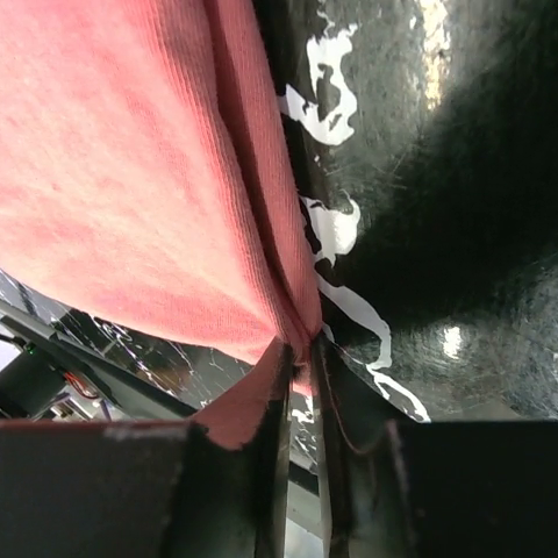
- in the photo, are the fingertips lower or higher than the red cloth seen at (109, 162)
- lower
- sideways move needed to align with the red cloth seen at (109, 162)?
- left: 0.05m
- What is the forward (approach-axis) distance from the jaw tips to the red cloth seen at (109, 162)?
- 0.02m
